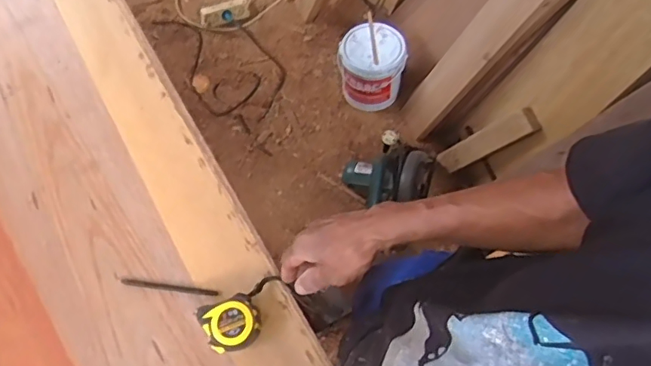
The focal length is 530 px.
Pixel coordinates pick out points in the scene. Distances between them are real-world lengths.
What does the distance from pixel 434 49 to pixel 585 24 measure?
73.1cm

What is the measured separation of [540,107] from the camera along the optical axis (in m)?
1.255

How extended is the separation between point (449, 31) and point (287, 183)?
29.92 inches

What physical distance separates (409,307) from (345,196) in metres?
1.013

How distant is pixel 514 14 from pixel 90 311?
108.4cm

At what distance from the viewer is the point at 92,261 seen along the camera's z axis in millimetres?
735

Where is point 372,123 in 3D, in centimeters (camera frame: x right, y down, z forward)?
(13.6, -17.8, 157.6)

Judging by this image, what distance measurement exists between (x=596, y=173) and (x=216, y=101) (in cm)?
130.9

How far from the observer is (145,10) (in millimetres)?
1701

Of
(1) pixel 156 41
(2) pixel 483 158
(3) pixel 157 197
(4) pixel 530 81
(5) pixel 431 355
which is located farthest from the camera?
(1) pixel 156 41

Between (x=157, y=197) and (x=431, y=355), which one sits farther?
(x=157, y=197)

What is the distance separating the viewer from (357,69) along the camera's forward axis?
4.701ft

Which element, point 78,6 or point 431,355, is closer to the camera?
point 431,355

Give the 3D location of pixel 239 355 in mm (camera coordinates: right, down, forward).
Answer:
(-112, 221, 694)

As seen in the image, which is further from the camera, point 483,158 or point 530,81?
point 483,158

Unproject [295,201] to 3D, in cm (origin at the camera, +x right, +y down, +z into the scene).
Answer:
(-8.8, 5.0, 150.5)

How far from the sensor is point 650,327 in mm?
243

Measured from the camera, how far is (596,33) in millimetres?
1124

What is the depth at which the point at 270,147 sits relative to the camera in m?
1.525

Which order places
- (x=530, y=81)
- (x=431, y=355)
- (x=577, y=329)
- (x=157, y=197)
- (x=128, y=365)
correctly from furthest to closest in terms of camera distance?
1. (x=530, y=81)
2. (x=157, y=197)
3. (x=128, y=365)
4. (x=431, y=355)
5. (x=577, y=329)

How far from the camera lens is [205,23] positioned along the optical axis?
163.6cm

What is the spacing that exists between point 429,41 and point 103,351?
1.474m

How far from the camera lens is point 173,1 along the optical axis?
5.646ft
